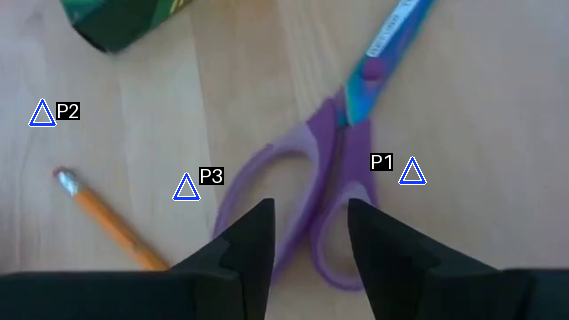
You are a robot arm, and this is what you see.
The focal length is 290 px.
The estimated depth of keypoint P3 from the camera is 14 cm.
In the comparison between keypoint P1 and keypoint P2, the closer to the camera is keypoint P1.
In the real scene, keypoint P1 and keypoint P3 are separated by 10 cm, point to point.
